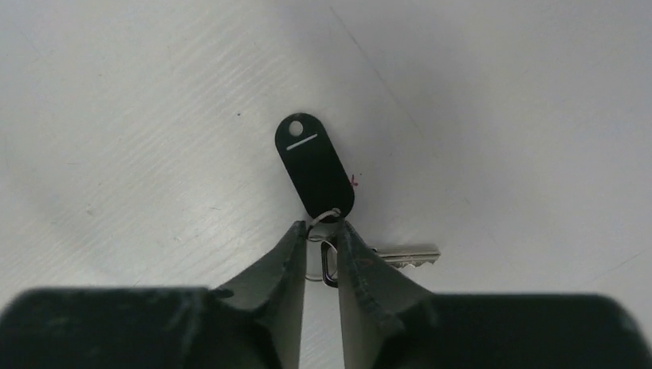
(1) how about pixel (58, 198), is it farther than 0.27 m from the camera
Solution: Nope.
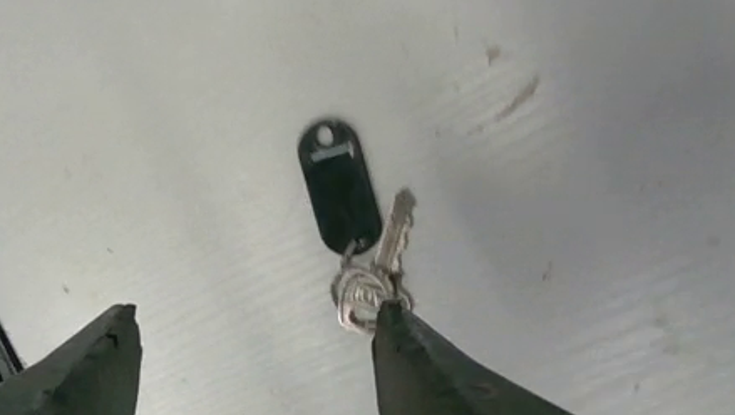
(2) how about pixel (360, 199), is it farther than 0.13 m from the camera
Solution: Yep.
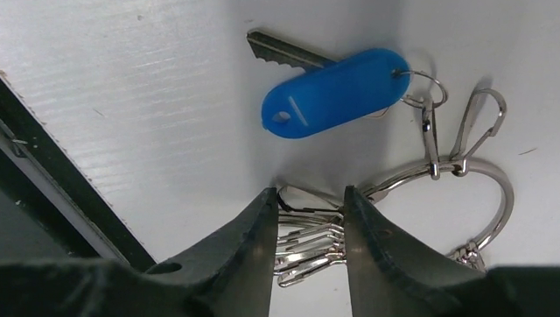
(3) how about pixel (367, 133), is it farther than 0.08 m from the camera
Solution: Yep.
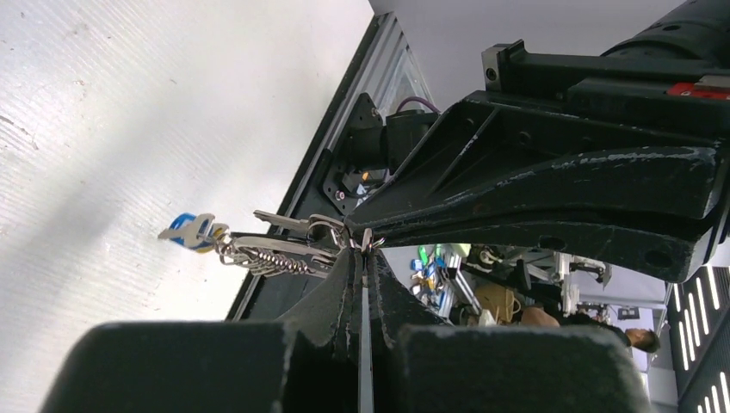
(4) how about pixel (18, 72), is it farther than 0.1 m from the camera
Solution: Yep.
